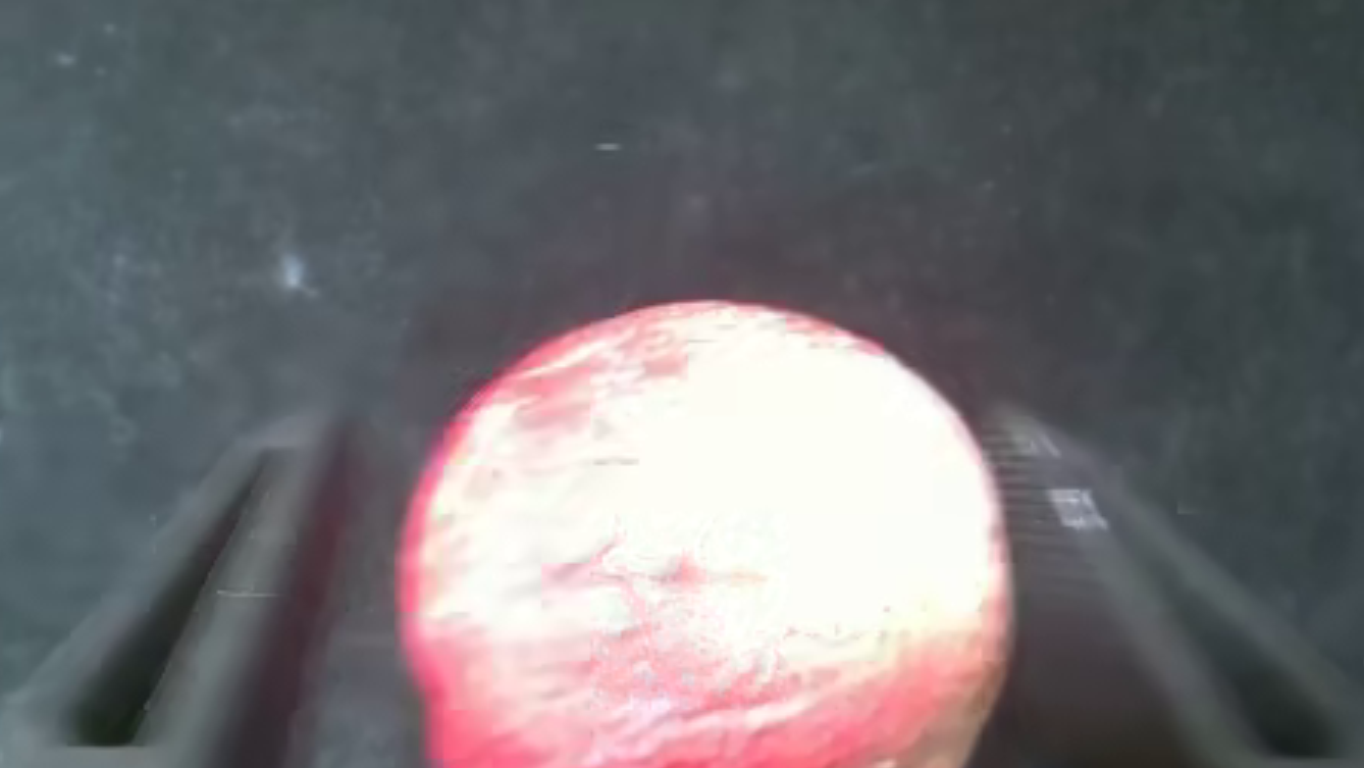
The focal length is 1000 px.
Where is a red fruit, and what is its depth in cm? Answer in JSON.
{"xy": [707, 585], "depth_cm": 9.5}
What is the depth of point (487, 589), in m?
0.10
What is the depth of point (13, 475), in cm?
15.1
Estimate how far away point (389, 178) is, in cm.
14.8
